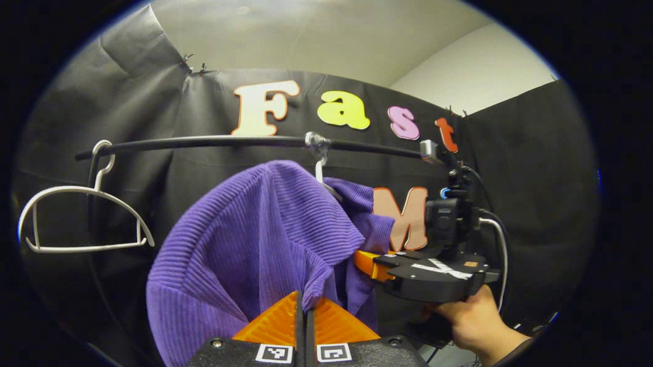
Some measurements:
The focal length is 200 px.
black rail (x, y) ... (207, 141)
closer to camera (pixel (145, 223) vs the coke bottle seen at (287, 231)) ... coke bottle not found
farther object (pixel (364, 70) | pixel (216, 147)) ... pixel (364, 70)
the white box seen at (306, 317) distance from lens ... white box not visible
